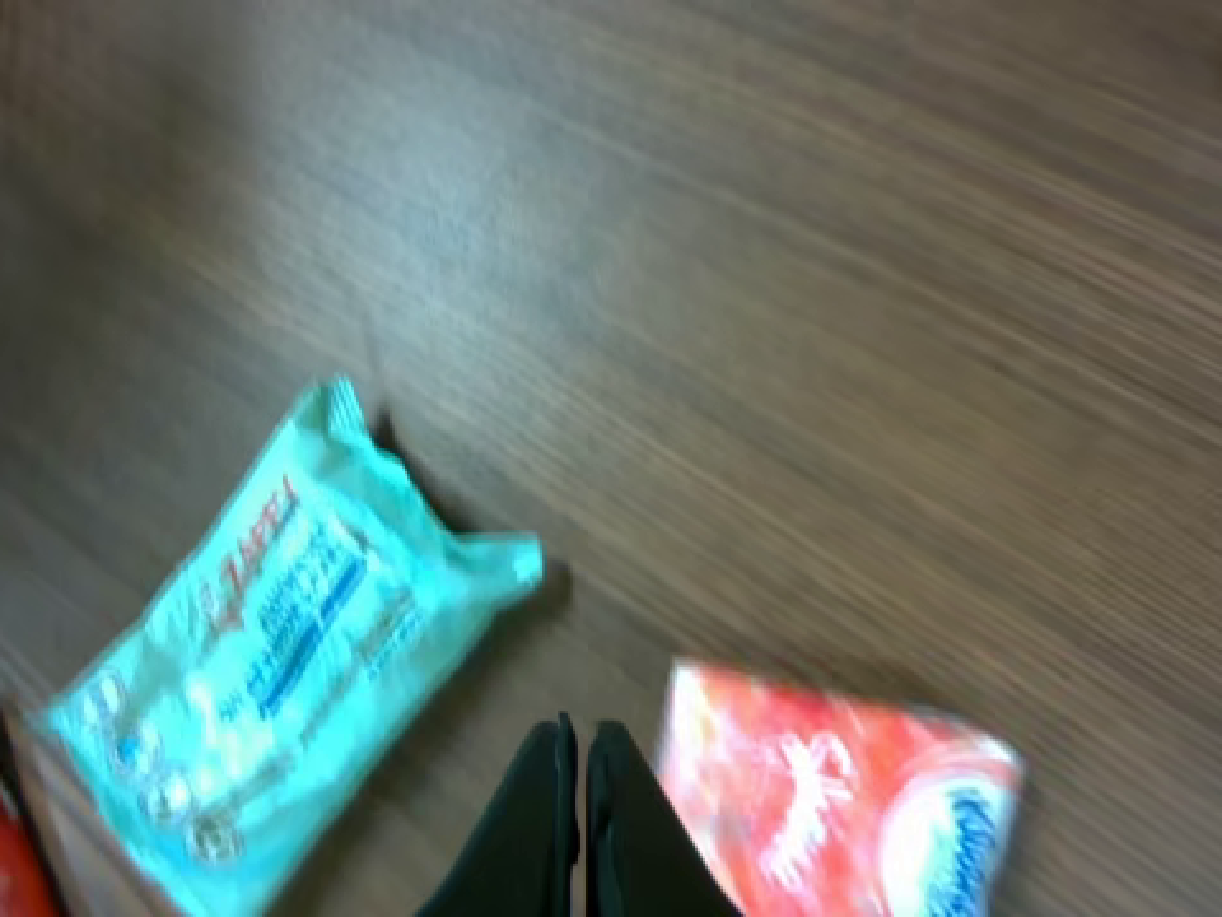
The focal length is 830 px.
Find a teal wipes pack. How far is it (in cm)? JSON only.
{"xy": [227, 722], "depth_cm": 20.0}
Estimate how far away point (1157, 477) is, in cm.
19.3
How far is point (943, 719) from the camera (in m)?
0.19
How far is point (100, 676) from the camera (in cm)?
20.7
